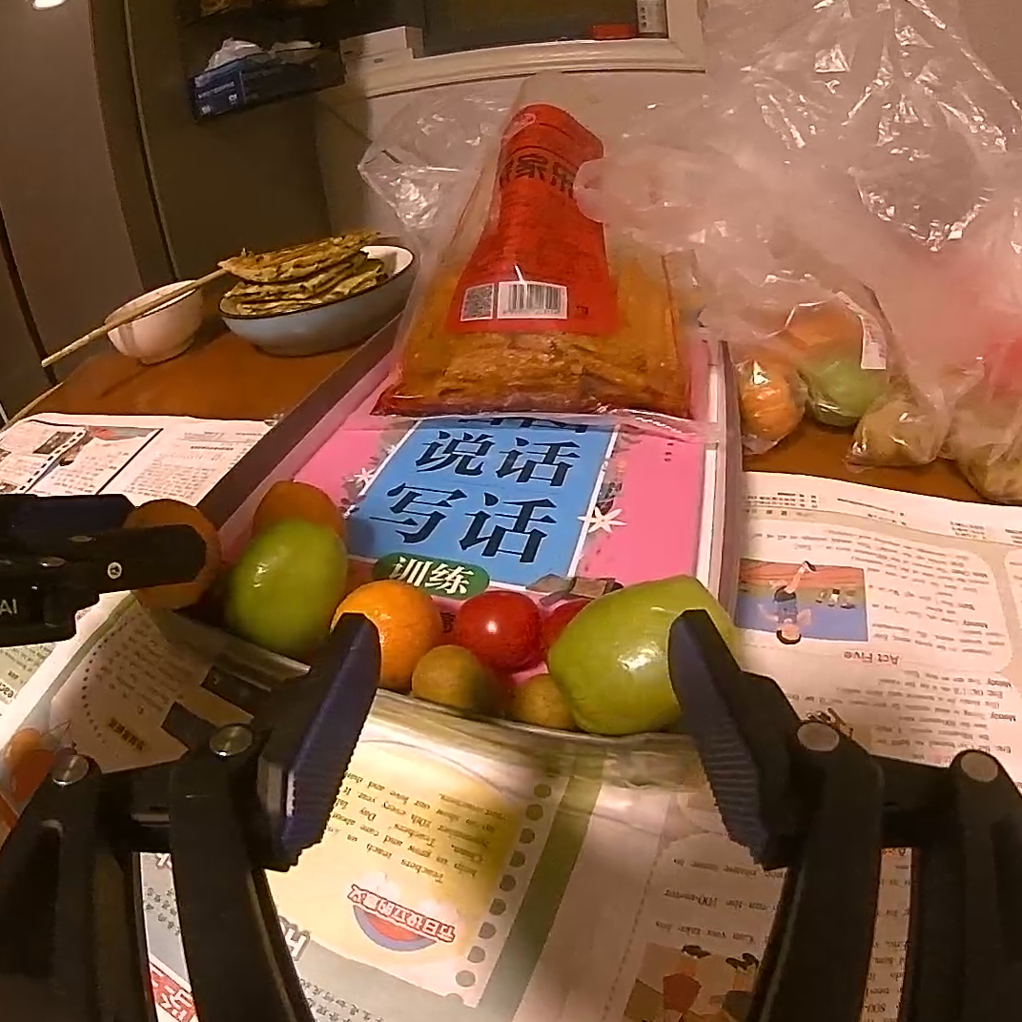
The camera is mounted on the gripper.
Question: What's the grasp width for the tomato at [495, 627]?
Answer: 29 mm.

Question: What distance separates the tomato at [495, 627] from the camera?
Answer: 183 mm.

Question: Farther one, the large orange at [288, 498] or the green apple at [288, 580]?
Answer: The large orange.

